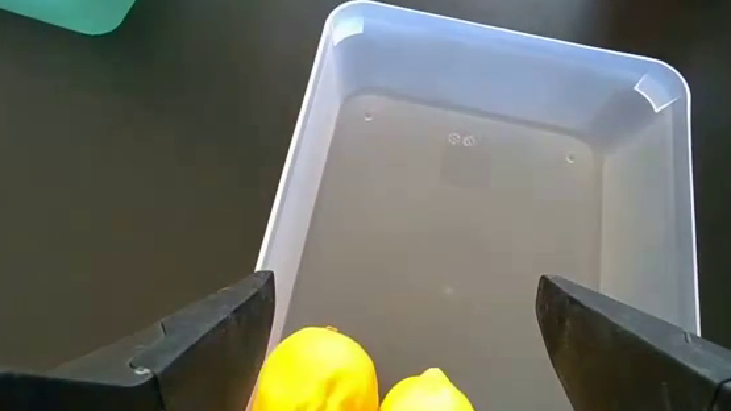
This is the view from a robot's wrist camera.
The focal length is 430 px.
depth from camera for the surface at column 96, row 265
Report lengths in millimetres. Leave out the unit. 230
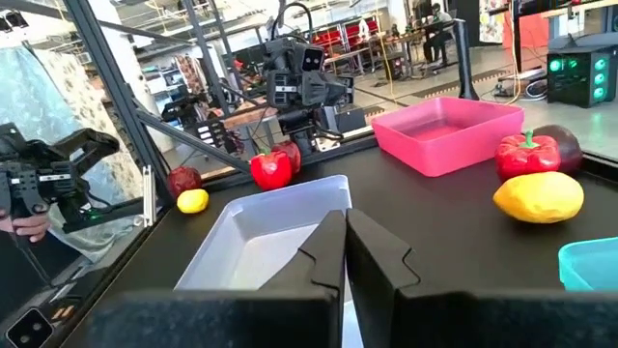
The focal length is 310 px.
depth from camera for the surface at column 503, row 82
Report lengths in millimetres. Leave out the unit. 3806
